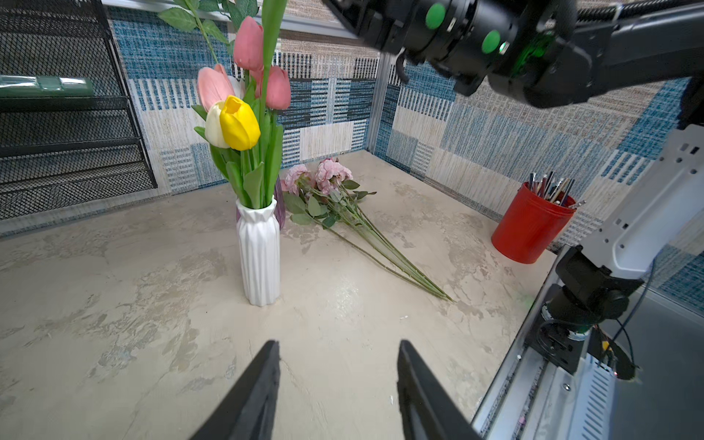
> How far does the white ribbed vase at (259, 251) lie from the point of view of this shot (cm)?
34.8 cm
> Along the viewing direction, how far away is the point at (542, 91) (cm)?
22.7 cm
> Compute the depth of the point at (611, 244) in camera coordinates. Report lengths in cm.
36.2 cm
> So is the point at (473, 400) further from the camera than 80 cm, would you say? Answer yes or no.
no
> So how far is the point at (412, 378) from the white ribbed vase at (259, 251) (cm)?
30.0 cm
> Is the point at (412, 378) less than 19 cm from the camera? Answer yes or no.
yes
